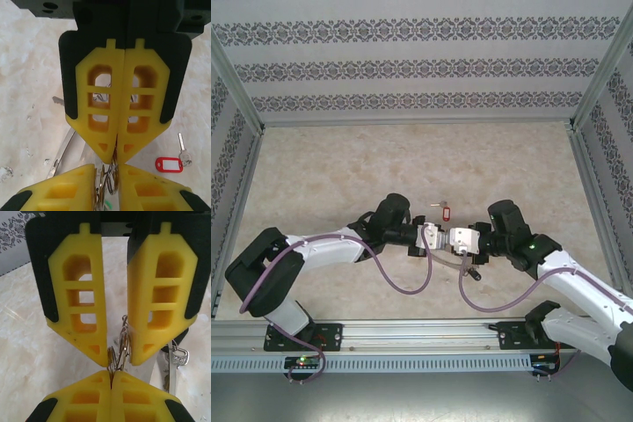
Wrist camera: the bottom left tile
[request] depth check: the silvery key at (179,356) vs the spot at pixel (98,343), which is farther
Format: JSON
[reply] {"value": "silvery key at (179,356)"}
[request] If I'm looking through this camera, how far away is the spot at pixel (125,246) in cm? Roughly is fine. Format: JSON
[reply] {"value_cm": 38}
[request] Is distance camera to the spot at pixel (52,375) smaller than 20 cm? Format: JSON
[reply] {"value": false}
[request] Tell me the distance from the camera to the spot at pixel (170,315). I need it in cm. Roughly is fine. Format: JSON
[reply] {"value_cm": 7}
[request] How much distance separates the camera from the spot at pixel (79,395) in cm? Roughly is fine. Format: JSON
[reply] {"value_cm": 7}
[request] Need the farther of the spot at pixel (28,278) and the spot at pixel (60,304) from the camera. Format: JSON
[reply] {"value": "spot at pixel (28,278)"}
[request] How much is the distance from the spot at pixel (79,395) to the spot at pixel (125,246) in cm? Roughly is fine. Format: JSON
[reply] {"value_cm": 36}
